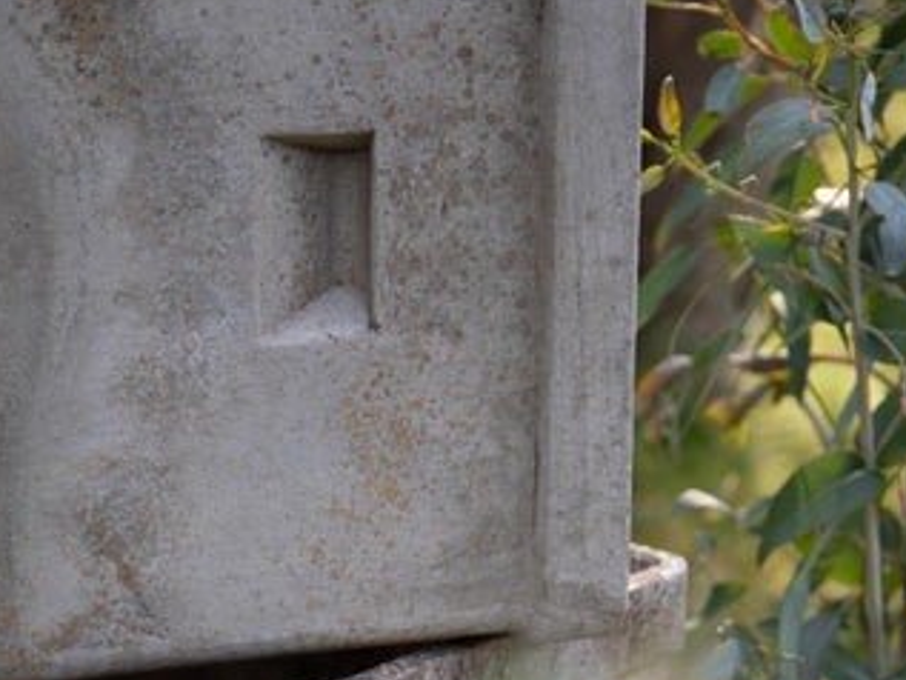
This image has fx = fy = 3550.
[request] Say the depth of the square recessed notch near [315, 235].
[reply] 1.70 metres
[request] With the gripper opened to 0.04 metres, will the square recessed notch near [315, 235] fit between the fingers? Answer yes or no.
[reply] No
[request] Please, the length of the square recessed notch near [315, 235]?
[reply] 0.10 metres
